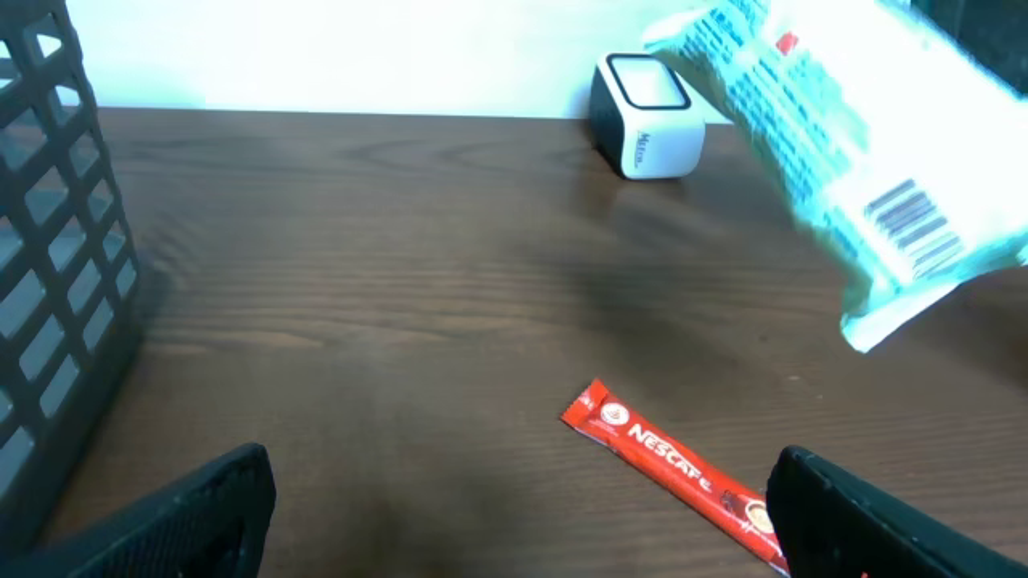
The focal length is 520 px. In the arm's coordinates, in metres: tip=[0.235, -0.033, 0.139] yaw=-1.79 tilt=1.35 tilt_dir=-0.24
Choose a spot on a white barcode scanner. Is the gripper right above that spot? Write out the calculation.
White barcode scanner: pixel (648, 122)
Going straight down, the gripper lands: below the image
Offset right in the image ≈ 0.129 m
Offset up in the image ≈ 0.419 m
Image right, in the arm's axes = (cos(yaw), sin(yaw)) = (cos(-1.79), sin(-1.79)) = (-0.217, -0.976)
Image up, in the arm's axes = (-sin(yaw), cos(yaw)) = (0.976, -0.217)
Move = offset right × image right + offset up × image up = 0.129 × (-0.217, -0.976) + 0.419 × (0.976, -0.217) = (0.381, -0.217) m
New position = tip + move = (0.235, -0.033) + (0.381, -0.217) = (0.616, -0.250) m
Distance to move = √(0.381² + (-0.217)²) = 0.438 m
Lined up (within 0.02 m)? 0.438 ≥ 0.02, so no
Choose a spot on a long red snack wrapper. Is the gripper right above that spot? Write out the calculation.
Long red snack wrapper: pixel (730, 504)
Going straight down, the gripper lands: below the image
Offset right in the image ≈ 0.118 m
Offset up in the image ≈ 0.077 m
Image right, in the arm's axes = (cos(yaw), sin(yaw)) = (cos(-1.79), sin(-1.79)) = (-0.217, -0.976)
Image up, in the arm's axes = (-sin(yaw), cos(yaw)) = (0.976, -0.217)
Move = offset right × image right + offset up × image up = 0.118 × (-0.217, -0.976) + 0.077 × (0.976, -0.217) = (0.050, -0.132) m
New position = tip + move = (0.235, -0.033) + (0.050, -0.132) = (0.285, -0.165) m
Distance to move = √(0.050² + (-0.132)²) = 0.141 m
Lined up (within 0.02 m)? 0.141 ≥ 0.02, so no
